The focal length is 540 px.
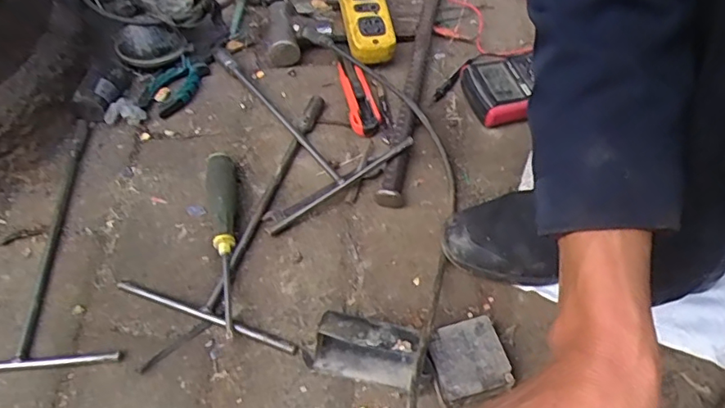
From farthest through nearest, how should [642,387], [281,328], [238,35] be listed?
[238,35] > [281,328] > [642,387]

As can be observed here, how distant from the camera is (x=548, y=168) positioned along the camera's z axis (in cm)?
31.0

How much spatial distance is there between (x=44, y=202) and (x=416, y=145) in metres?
0.423

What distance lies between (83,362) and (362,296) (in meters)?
0.258

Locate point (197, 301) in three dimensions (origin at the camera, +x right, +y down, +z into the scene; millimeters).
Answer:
(-160, 95, 529)

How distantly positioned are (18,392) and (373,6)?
0.577 m

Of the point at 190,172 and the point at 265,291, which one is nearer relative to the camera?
the point at 265,291

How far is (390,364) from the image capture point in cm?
48.2

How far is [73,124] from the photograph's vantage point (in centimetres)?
67.5

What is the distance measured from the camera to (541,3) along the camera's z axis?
12.21 inches

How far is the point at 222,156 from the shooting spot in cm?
59.9

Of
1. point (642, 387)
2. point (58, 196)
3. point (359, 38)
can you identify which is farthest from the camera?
point (359, 38)

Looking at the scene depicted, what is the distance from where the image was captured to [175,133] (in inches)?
26.57

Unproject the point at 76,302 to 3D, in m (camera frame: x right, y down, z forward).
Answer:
(-0.278, 0.096, 0.530)

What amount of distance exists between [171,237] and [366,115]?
0.262 m

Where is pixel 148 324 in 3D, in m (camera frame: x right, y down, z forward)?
(-0.202, 0.114, 0.515)

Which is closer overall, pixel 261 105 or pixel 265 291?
pixel 265 291

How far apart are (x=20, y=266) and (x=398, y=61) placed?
19.91 inches

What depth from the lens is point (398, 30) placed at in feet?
2.420

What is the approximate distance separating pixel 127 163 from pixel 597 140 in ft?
1.776

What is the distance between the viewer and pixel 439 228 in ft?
1.877

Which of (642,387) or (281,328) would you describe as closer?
(642,387)

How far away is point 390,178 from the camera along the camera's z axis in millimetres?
583
